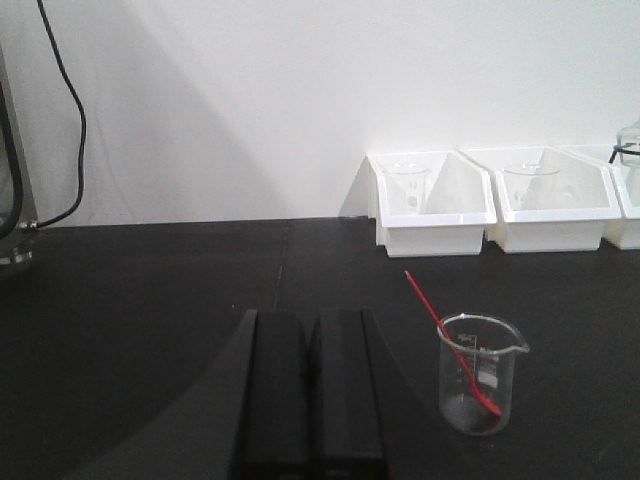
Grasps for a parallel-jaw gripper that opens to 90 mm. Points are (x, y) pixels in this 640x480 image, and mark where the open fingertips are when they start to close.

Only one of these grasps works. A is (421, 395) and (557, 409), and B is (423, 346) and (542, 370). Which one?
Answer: B

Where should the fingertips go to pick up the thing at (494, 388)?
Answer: [[422, 346], [541, 364]]

